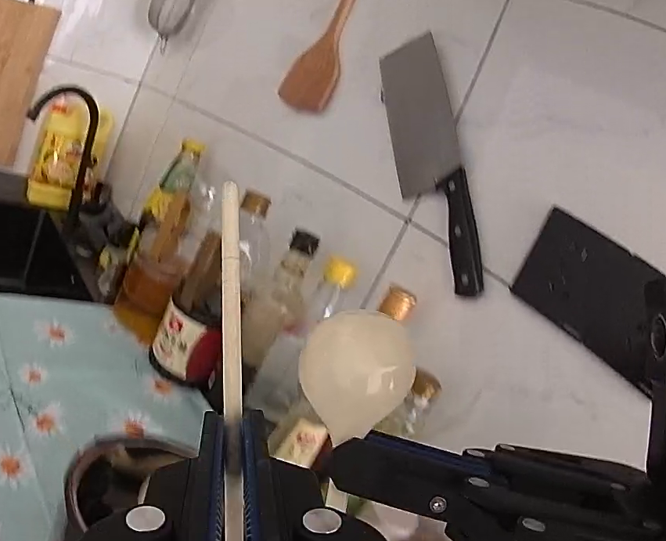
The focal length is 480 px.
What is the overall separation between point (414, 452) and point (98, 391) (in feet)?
1.491

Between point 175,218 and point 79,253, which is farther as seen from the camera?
point 79,253

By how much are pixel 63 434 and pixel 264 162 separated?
0.448 metres

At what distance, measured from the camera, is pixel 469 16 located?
478 millimetres

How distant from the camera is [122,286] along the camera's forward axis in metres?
0.655

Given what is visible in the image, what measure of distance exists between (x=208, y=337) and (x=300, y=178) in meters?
0.235

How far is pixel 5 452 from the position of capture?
1.109 ft

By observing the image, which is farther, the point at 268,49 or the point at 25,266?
the point at 25,266

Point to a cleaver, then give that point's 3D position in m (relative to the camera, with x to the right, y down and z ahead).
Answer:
(430, 150), at (0.104, -0.123, 0.485)

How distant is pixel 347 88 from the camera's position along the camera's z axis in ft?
1.921

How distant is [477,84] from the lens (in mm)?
468

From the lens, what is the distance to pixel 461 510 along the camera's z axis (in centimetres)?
12.4

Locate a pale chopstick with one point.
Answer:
(231, 291)

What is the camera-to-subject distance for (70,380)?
1.568 ft

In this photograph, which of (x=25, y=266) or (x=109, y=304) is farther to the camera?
(x=25, y=266)

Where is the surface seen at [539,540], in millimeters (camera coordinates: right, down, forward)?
(55, 65, 100)

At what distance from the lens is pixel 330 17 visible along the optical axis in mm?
617

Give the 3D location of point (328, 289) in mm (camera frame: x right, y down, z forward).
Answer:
(-5, 19, 497)

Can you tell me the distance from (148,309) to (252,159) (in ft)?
0.869
